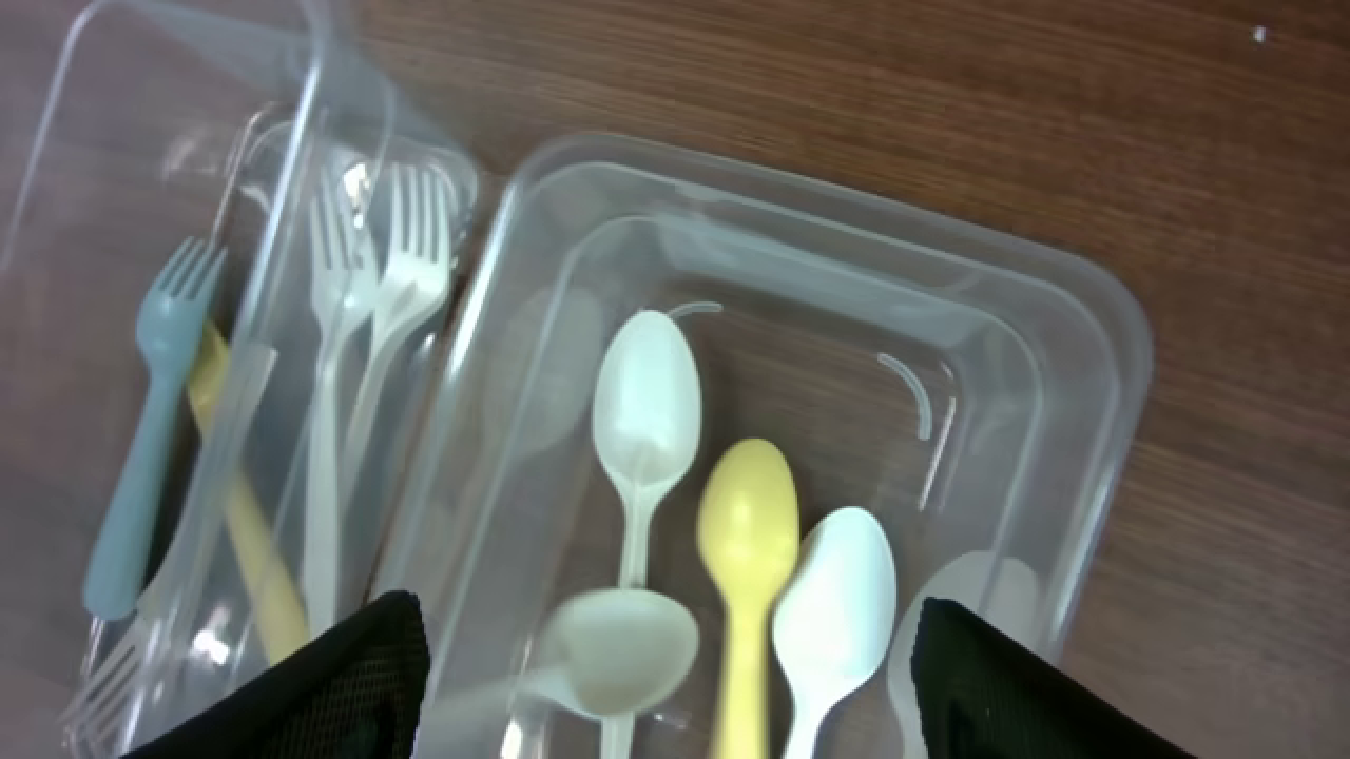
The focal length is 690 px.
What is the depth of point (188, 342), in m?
0.26
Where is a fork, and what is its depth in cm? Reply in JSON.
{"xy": [176, 304], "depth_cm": 25.6}
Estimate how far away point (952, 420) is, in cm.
22.2
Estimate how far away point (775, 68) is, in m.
0.24
